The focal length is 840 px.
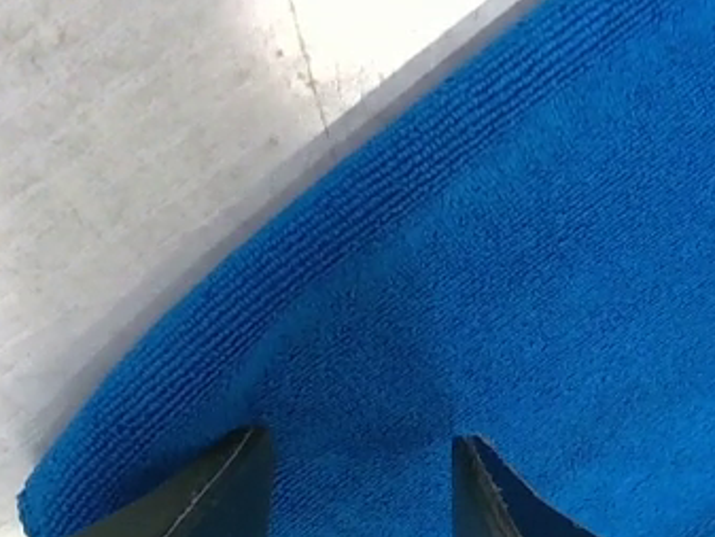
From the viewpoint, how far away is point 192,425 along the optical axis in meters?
0.14

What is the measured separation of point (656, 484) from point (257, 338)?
110 mm

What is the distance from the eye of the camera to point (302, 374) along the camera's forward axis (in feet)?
0.46

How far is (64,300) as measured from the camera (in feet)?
0.41

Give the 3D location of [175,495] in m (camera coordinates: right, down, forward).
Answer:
(-0.024, 0.029, 0.107)

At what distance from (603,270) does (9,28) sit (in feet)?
0.34

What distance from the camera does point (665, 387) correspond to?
17.2cm

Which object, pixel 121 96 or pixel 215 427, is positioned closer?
pixel 121 96

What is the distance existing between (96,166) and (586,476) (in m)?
0.12

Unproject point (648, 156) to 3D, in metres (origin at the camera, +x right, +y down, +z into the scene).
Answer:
(0.049, -0.019, 0.141)

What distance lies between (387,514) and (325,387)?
3.7cm

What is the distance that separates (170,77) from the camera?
113 mm

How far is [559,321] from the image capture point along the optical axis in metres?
0.15

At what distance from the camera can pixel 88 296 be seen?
0.12 metres

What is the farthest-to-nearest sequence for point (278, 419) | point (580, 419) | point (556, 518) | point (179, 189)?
1. point (580, 419)
2. point (278, 419)
3. point (179, 189)
4. point (556, 518)

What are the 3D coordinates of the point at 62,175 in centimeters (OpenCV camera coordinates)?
(-3.9, -1.2, 11.4)

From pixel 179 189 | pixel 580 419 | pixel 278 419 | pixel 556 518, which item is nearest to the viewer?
pixel 556 518

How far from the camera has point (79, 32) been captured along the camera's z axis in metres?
0.11

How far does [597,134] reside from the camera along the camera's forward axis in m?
0.14

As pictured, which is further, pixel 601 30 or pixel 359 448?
pixel 359 448

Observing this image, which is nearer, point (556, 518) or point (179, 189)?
point (556, 518)

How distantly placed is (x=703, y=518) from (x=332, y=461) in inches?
4.27

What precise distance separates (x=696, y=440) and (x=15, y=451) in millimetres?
143
